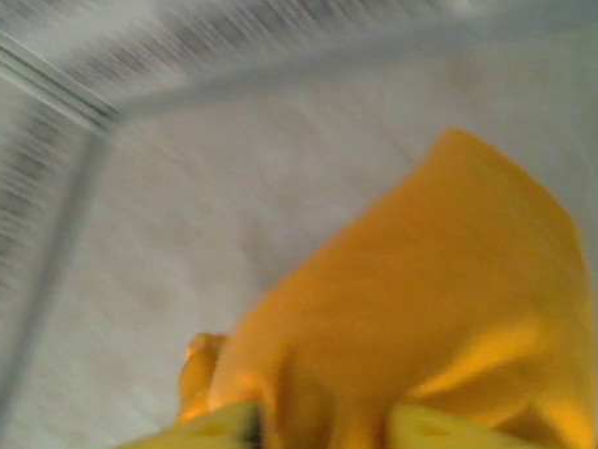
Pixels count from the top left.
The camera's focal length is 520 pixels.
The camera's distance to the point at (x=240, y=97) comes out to 65.5 centimetres.
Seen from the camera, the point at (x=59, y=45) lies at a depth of 70.1 centimetres.
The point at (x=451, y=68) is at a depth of 49.0 centimetres.
